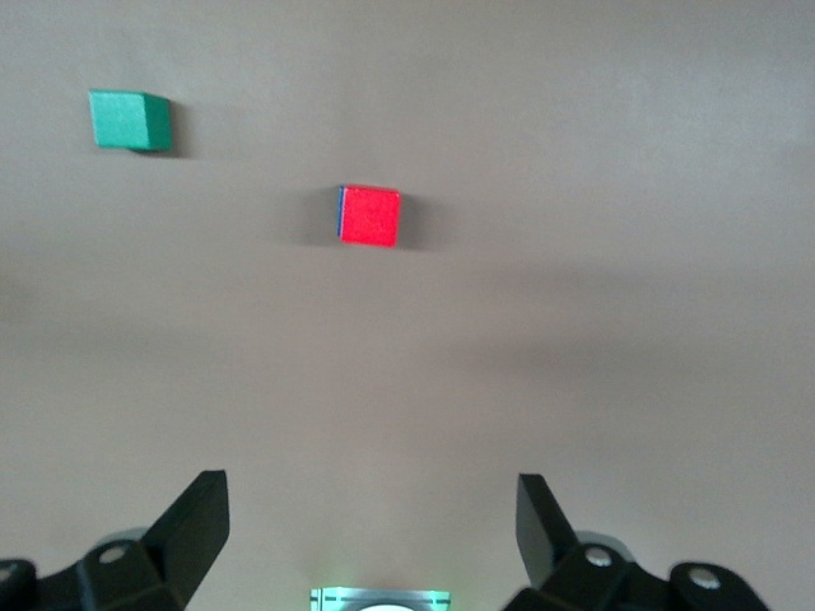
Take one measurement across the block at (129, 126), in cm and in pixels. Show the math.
True span ≈ 4.9 cm
Opposite edges: (129, 148), (131, 92)
Span in pixels = √((131 − 129)² + (148 − 92)²) = 56 px
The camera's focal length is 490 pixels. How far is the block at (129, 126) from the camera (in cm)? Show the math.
Depth = focal length × true span ÷ span in pixels = 490 × 4.9 ÷ 56 = 42.9 cm
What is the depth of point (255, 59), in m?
0.476
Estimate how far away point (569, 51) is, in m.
0.488
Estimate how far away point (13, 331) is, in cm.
54.4
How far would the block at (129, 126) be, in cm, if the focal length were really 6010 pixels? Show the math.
Depth = focal length × true span ÷ span in pixels = 6010 × 4.9 ÷ 56 = 525.9 cm
